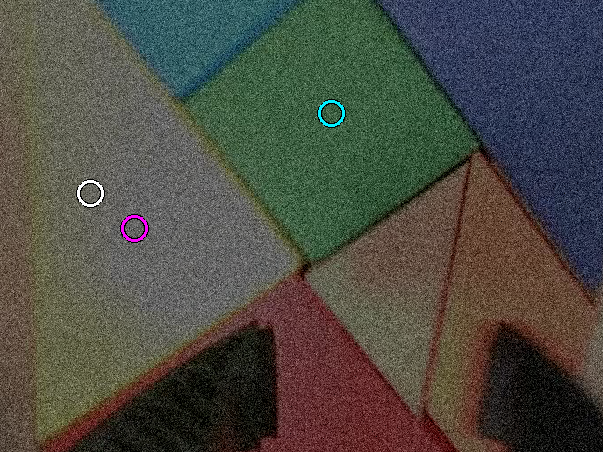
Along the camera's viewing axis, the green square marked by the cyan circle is fourteen centimetres out.
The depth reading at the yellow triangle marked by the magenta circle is fifteen centimetres.
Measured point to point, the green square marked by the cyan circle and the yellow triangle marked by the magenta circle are four centimetres apart.
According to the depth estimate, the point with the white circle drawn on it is fifteen centimetres from the camera.
